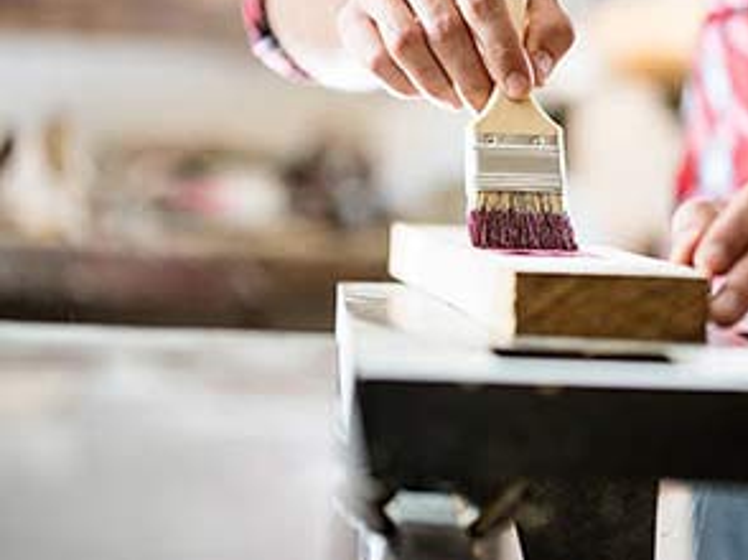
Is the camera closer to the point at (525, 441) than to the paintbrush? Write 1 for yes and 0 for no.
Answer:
1
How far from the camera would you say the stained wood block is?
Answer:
1.62 metres
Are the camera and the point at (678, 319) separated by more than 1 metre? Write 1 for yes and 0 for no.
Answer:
1
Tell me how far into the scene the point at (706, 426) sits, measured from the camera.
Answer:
1.48 metres
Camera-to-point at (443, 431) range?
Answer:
1.45 metres
